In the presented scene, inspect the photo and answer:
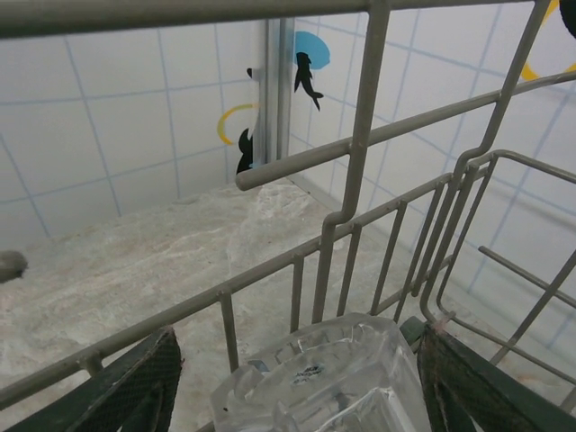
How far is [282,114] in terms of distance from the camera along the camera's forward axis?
0.51m

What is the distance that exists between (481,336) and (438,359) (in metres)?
0.26

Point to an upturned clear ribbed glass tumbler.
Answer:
[319,373]

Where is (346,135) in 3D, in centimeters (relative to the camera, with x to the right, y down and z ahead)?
(6.8, -10.1, 43.9)

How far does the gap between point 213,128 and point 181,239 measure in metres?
0.19

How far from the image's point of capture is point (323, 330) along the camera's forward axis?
130 mm

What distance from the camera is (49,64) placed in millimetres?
347

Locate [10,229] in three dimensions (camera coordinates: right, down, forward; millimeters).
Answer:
(-323, 14, 400)

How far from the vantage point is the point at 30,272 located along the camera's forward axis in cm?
33.2

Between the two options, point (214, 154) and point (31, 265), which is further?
point (214, 154)

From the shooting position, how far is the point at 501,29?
0.27 metres

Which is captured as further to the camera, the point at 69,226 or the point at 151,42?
the point at 69,226

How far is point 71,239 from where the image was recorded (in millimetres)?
373

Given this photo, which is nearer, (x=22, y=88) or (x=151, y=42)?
(x=22, y=88)

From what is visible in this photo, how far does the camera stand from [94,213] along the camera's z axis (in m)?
0.45

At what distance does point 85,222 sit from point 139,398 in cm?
44.3

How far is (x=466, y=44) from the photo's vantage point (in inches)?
11.42

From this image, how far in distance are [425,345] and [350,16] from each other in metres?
0.38
